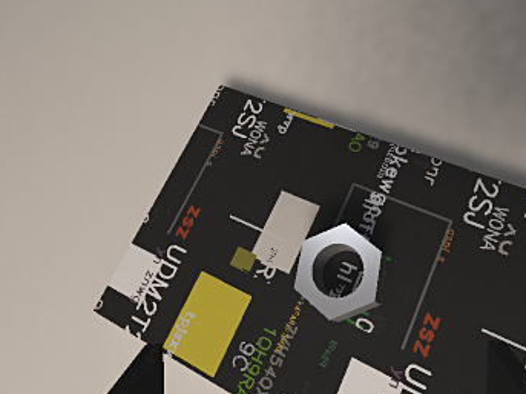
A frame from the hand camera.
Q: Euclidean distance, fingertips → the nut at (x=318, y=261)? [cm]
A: ~9.6 centimeters
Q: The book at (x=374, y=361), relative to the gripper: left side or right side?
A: right
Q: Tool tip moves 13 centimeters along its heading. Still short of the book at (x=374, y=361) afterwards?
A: no
